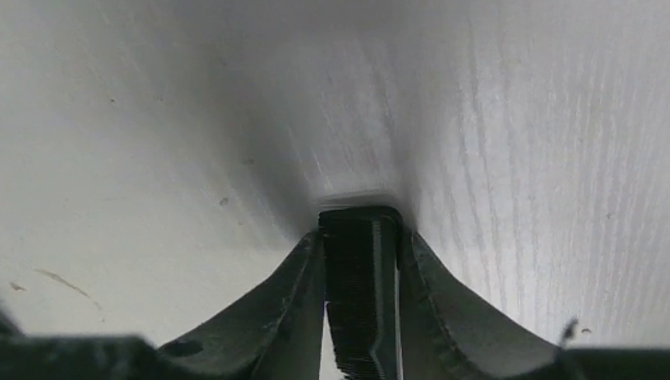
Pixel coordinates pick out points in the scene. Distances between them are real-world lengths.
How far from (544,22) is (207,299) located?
13.1cm

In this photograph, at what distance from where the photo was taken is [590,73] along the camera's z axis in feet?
0.343

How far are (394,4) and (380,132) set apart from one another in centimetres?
3.1

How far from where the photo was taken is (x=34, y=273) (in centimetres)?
16.7

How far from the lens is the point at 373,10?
0.317 ft

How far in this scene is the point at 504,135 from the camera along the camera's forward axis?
11.8 cm

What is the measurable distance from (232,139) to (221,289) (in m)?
0.067

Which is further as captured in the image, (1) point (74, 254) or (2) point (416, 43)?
(1) point (74, 254)

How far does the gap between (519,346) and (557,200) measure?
0.072 meters

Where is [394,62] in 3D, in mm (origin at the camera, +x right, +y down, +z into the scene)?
(11, -25, 105)

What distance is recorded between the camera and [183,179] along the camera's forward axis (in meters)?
0.134

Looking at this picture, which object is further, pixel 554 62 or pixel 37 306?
pixel 37 306

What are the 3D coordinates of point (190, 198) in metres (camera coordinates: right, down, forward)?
(-0.037, 0.002, 0.140)

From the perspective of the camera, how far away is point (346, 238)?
13.9 centimetres

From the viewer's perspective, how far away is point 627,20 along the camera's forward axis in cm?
9.5

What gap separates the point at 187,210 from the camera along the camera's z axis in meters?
0.143

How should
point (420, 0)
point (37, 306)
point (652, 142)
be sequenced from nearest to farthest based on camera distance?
point (420, 0) → point (652, 142) → point (37, 306)

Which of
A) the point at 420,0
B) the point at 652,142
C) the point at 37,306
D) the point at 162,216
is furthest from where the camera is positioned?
the point at 37,306

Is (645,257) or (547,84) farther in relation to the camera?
(645,257)

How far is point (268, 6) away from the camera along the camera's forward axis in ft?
0.318

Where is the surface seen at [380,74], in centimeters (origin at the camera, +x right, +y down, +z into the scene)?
(0.9, -2.3, 10.7)

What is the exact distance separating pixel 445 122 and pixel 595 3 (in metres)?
0.037

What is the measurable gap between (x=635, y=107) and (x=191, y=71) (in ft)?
0.298
